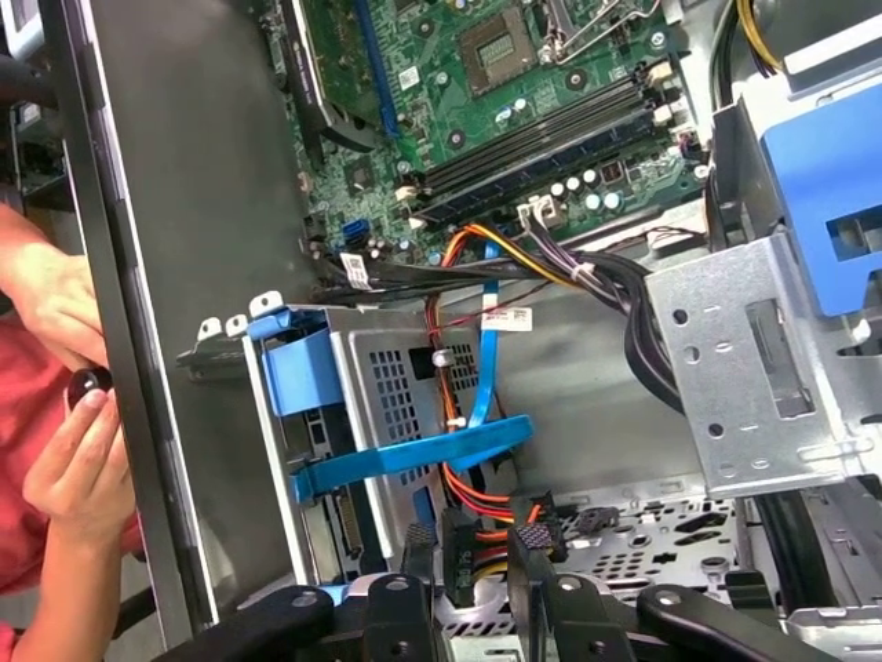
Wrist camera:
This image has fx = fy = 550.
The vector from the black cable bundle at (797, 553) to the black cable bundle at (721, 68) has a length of 223 millimeters.
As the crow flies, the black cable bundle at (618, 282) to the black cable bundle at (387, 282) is 112 millimeters.
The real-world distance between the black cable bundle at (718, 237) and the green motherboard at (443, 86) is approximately 201 millimeters.
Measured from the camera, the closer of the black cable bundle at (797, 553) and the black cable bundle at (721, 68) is the black cable bundle at (797, 553).
